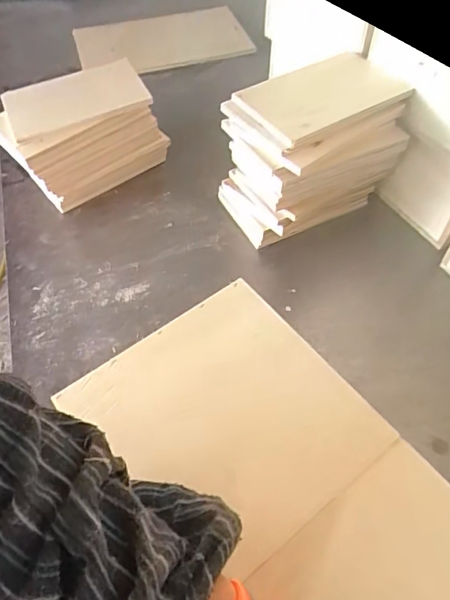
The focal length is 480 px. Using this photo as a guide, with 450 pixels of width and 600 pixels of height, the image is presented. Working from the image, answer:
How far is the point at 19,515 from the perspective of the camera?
225 millimetres

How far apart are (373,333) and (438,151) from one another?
23.8 centimetres

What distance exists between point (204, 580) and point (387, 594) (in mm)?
143

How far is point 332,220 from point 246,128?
0.200 m

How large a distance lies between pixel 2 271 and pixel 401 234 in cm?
133.4

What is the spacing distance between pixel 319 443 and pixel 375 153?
394 mm

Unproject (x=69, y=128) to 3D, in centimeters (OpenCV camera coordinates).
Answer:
(-19.7, -21.8, 60.9)

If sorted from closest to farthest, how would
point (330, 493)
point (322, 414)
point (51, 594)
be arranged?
point (51, 594)
point (330, 493)
point (322, 414)

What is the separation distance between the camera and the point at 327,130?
0.548 metres

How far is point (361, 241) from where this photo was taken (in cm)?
68.8

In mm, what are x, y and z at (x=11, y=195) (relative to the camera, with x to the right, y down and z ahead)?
(-323, -158, 729)

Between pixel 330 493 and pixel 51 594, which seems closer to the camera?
pixel 51 594

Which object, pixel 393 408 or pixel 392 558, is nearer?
pixel 392 558

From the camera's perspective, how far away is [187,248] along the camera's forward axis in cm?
66.4

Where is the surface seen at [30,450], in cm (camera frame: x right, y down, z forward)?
(-9.7, 7.5, 24.0)

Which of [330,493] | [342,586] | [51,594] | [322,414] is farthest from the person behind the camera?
[322,414]

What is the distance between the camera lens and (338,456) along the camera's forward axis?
36.8cm

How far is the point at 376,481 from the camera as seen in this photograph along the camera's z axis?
0.354m

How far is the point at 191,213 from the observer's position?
707 millimetres

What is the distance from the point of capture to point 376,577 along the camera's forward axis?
0.318 m

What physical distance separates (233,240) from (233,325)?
0.271 metres

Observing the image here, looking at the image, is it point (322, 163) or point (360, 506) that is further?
point (322, 163)

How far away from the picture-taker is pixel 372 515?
0.340 m
